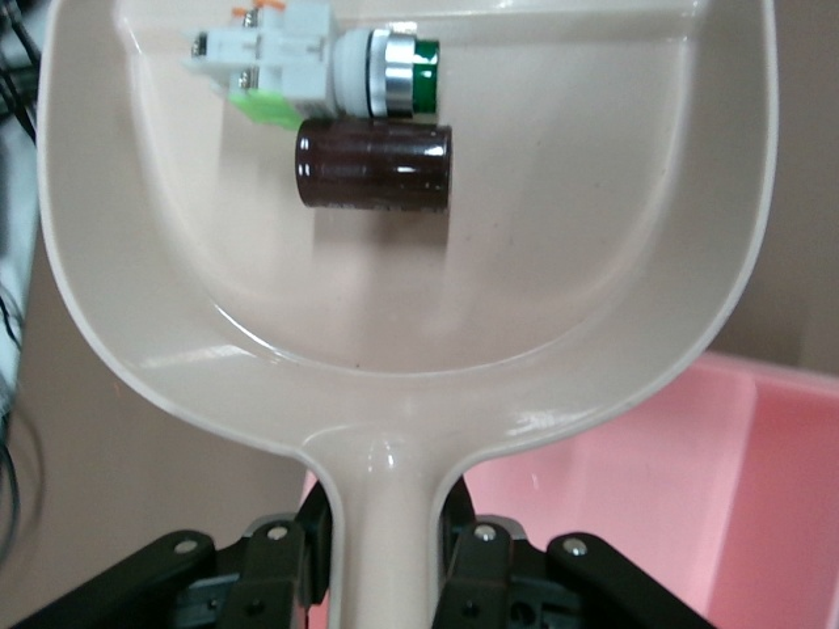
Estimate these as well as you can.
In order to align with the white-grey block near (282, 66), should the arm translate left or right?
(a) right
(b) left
(b) left
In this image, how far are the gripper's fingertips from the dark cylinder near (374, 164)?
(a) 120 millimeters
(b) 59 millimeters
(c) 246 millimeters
(a) 120 millimeters
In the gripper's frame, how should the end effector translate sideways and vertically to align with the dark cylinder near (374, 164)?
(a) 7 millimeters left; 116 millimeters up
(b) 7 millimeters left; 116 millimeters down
(a) 7 millimeters left; 116 millimeters up
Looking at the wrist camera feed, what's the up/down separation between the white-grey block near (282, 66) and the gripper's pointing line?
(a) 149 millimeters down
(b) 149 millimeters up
(b) 149 millimeters up
